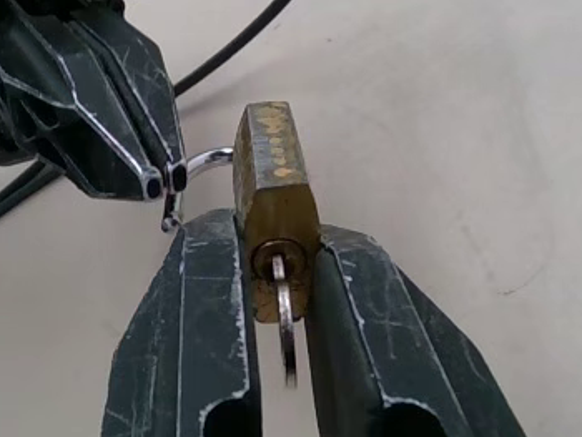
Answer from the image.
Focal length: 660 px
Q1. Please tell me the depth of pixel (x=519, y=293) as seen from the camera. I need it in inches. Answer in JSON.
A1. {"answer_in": 7.4}

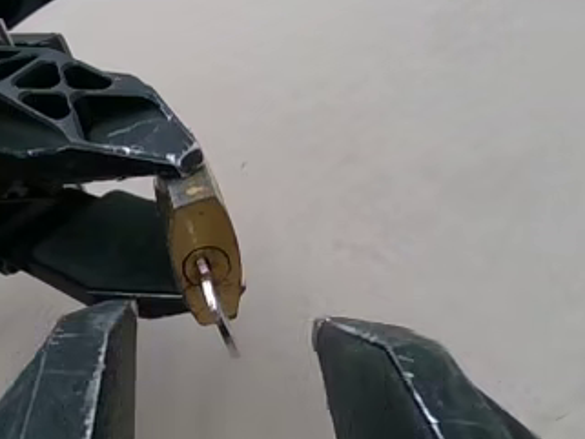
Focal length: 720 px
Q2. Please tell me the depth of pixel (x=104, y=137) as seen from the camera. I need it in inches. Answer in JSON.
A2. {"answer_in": 4.9}

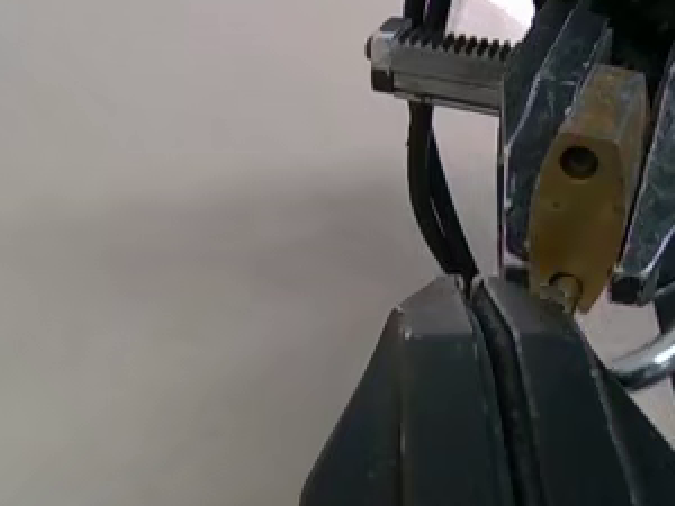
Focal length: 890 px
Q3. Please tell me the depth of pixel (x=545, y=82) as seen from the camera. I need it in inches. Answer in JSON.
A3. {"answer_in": 5.4}

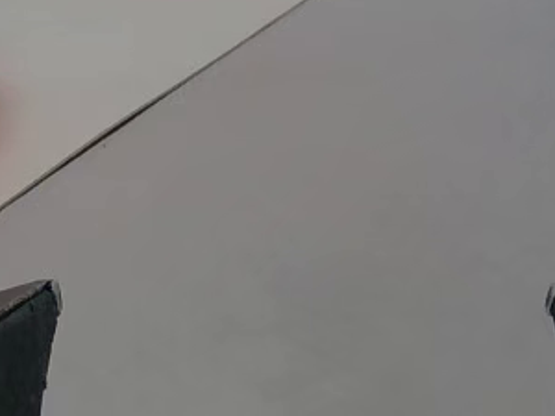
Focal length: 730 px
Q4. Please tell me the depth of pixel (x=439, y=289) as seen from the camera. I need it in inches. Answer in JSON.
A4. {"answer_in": 9.2}

